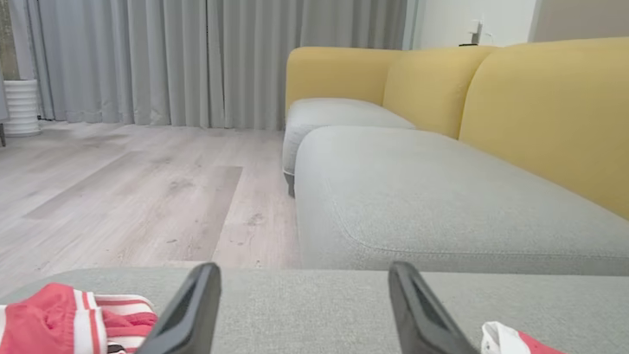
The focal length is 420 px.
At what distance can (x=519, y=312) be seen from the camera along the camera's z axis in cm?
35.4

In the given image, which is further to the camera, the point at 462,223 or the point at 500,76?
the point at 500,76

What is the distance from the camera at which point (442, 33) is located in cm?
285.0

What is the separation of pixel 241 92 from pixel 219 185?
1863 millimetres

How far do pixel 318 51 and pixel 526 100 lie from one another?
1.96m

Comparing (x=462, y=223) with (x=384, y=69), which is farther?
(x=384, y=69)

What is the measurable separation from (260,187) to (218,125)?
1.89 meters

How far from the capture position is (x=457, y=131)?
1.74 m

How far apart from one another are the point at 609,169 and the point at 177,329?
1.04m

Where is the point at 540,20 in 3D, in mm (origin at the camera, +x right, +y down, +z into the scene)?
(912, -627, 1822)

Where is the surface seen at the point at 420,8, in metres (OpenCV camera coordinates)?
(0.781, -1.228, 3.339)

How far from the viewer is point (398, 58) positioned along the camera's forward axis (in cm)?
274.9

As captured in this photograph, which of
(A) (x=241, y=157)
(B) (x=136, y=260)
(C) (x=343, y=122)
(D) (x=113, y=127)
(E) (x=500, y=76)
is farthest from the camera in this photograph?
(D) (x=113, y=127)

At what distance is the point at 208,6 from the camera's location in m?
3.55

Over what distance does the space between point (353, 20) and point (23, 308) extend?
373.4 cm

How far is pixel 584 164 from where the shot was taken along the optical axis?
96.9 centimetres

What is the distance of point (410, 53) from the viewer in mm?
2601

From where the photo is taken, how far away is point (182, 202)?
176.3 centimetres

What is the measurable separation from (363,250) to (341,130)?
2.977 ft

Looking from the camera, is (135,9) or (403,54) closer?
(403,54)

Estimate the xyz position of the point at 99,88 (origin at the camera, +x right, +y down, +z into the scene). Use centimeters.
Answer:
(-178.6, -73.1, 360.4)

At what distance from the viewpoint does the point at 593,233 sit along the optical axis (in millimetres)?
663

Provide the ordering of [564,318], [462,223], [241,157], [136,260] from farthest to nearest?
1. [241,157]
2. [136,260]
3. [462,223]
4. [564,318]
